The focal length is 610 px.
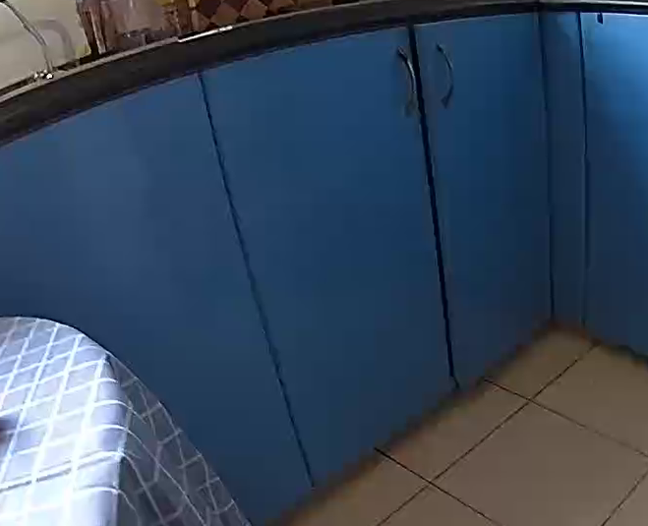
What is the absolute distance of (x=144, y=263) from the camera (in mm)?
729

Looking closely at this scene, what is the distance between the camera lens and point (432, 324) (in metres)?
1.086

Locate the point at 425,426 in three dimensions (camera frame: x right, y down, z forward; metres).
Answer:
(0.198, 0.319, 1.144)

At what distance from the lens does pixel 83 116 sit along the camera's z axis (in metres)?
0.642

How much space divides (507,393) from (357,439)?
36.1 cm

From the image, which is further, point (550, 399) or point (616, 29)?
point (550, 399)

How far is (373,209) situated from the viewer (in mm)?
937

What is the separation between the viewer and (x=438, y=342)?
1107mm

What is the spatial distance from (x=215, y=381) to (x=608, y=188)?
82.0cm

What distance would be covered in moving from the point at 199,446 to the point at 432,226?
0.525 meters

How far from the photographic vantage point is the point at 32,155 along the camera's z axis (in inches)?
24.24

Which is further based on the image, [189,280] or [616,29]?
[616,29]

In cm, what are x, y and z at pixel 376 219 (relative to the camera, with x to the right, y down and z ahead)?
(8.0, -6.8, 94.4)

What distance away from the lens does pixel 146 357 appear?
0.755 m

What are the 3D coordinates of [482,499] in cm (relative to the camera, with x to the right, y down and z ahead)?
(26.7, 39.9, 94.5)

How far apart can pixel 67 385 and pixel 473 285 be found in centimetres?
89.0

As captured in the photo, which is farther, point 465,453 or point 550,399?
point 550,399

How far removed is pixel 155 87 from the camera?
2.258ft

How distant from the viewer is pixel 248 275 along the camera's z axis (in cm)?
82.7

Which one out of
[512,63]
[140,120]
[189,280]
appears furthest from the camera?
[512,63]

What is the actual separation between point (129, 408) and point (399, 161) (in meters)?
0.698

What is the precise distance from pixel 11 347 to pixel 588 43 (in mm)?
1050

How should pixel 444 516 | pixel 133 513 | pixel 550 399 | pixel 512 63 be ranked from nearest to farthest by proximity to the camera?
pixel 133 513
pixel 444 516
pixel 512 63
pixel 550 399
